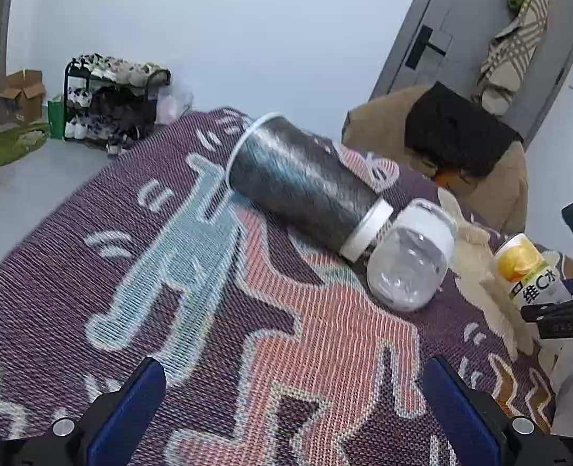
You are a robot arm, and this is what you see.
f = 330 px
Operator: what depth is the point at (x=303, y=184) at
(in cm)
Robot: 26.5 centimetres.
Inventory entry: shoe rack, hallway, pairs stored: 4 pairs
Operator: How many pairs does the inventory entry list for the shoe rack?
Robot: The entry lists 4 pairs for the shoe rack.
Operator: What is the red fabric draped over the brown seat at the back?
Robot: The draped fabric is black, not red.
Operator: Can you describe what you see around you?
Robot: A dark purple patterned fabric surface fills most of the view, with a dark cylindrical container with a pale rim and a clear, pale container lying on it. Behind it are a rack of shoes by a white wall, a brown seat with black fabric draped over it, and a grey door. At the right edge, a dark device is next to a yellow and white item.
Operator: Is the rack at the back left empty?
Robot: No, the rack has shoes on it.
